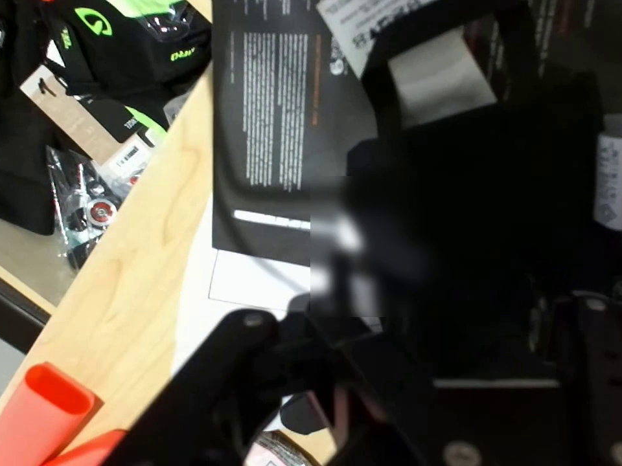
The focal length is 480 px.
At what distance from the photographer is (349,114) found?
183mm

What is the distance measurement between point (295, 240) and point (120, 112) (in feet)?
1.02

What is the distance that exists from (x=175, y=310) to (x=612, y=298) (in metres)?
0.21

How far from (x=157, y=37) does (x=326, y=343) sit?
35.6cm

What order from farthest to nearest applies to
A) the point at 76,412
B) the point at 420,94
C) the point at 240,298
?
the point at 76,412
the point at 240,298
the point at 420,94

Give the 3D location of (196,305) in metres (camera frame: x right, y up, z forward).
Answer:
(-0.060, -0.038, 0.258)

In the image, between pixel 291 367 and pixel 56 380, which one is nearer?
pixel 291 367

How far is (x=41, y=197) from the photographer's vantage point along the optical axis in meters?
0.48

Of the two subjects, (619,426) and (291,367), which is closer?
(619,426)

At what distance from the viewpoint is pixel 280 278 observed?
220mm

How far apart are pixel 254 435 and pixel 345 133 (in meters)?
0.12

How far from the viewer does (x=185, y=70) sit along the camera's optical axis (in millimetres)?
389

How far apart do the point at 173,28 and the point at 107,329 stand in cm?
23.9

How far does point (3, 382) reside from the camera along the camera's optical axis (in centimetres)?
126.3

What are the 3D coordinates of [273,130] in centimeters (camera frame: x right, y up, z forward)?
(-1.5, 4.2, 19.8)

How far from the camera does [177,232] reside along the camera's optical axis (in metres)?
0.25

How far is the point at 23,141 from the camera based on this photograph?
0.47 meters

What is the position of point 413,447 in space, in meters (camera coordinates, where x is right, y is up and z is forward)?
(0.015, -0.032, 0.070)

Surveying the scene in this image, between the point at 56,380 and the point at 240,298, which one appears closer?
the point at 240,298

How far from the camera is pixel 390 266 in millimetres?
161

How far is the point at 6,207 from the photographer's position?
0.49 m

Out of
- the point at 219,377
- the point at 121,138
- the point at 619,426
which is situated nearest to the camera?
the point at 619,426

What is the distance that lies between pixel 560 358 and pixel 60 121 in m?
0.46
